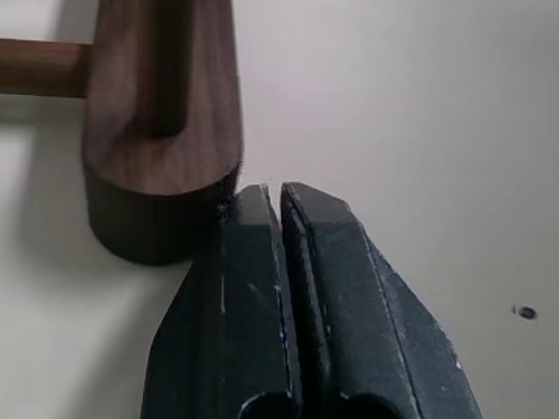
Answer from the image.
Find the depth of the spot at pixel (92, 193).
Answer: about 8.8 cm
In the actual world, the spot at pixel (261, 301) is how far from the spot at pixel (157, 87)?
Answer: about 3.1 cm
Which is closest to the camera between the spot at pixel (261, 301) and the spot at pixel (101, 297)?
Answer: the spot at pixel (261, 301)
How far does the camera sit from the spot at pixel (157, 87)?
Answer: about 7.9 cm
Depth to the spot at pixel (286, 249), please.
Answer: about 8.1 cm
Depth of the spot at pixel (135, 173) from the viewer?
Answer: about 8.2 cm
